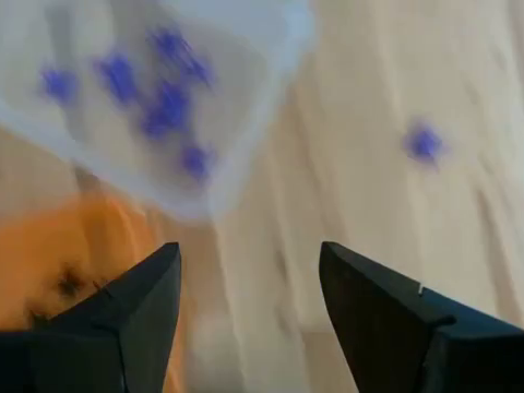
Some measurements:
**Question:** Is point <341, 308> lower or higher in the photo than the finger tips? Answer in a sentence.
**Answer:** In the photo, point <341, 308> appears lower than the finger tips.

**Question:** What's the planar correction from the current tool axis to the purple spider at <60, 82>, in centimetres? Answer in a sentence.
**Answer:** The sideways and vertical offset from the gripper's axis to the purple spider at <60, 82> is 12.1 cm to the left and 4.4 cm up.

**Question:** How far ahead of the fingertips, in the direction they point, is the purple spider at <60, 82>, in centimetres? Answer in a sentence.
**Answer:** Along the tool axis, the purple spider at <60, 82> sits beyond the tool tip by 15.6 cm.

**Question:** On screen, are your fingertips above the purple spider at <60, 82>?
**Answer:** No.

